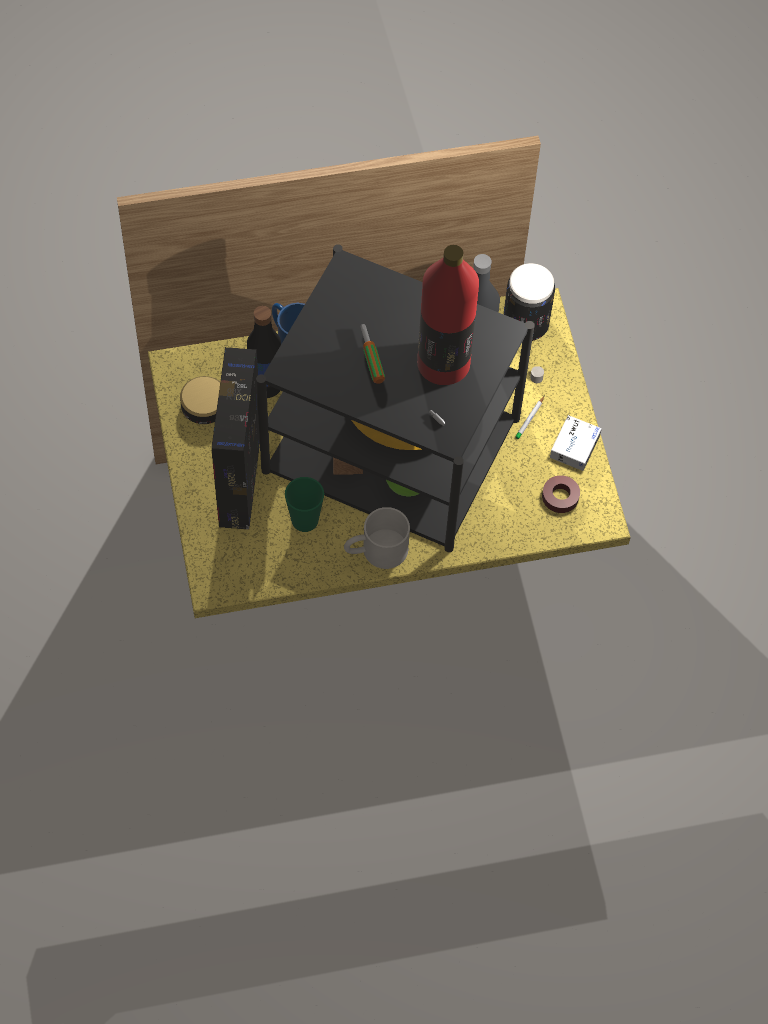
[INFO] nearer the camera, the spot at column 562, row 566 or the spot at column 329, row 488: spot at column 329, row 488
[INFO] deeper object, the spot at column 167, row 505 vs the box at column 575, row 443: spot at column 167, row 505
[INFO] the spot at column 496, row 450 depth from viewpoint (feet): 12
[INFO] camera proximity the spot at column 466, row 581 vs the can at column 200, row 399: can at column 200, row 399
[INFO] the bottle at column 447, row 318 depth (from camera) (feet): 11
